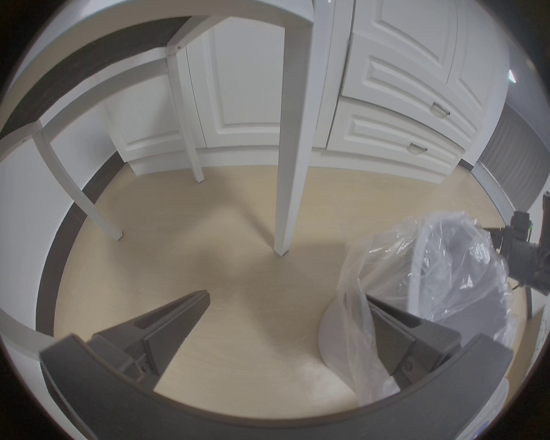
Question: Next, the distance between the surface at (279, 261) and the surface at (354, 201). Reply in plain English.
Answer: Between the surface at (279, 261) and the surface at (354, 201), the distance is 31 cm.

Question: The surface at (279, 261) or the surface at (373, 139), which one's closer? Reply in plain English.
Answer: Depth-wise, of the surface at (373, 139) and the surface at (279, 261), the nearer is the surface at (279, 261).

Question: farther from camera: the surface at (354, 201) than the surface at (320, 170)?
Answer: No.

